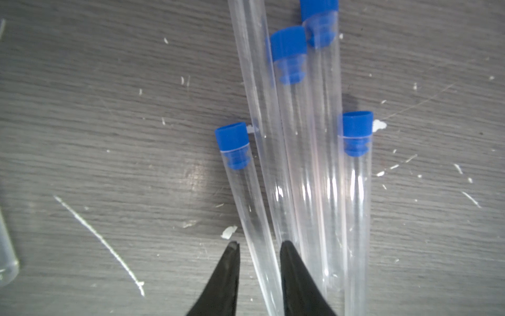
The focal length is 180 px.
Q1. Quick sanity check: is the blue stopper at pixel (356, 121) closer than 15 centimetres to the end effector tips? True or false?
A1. True.

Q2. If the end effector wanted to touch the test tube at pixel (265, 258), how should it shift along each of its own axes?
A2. 0.7 centimetres right, 2.1 centimetres down and 1.1 centimetres forward.

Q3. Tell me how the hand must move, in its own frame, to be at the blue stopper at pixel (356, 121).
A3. 4.9 centimetres right, 6.3 centimetres up and 2.0 centimetres forward.

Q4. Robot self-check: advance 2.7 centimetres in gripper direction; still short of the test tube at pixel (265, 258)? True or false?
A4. False.

